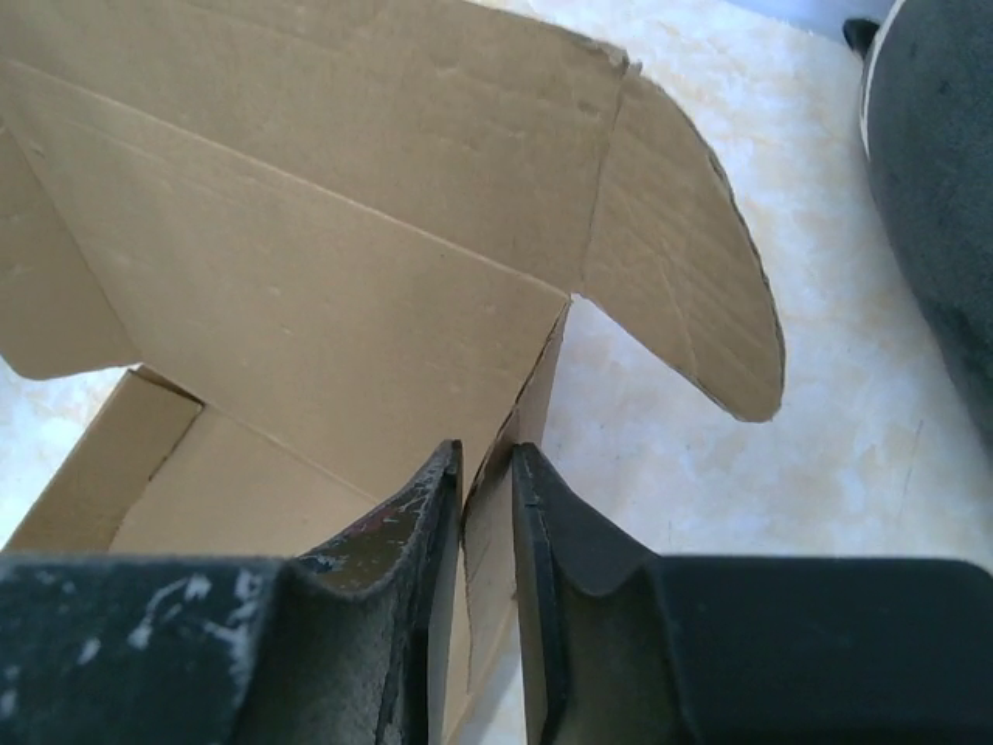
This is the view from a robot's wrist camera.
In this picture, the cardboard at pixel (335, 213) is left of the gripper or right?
left
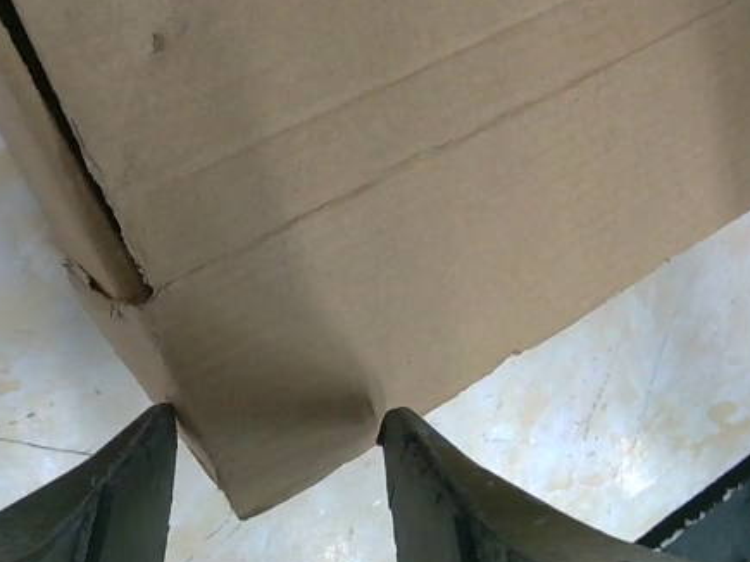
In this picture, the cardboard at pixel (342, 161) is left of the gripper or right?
right
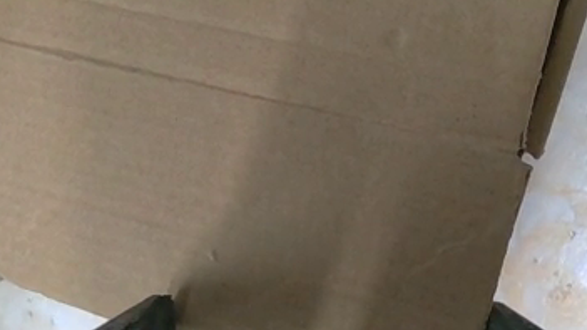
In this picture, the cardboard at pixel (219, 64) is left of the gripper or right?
left
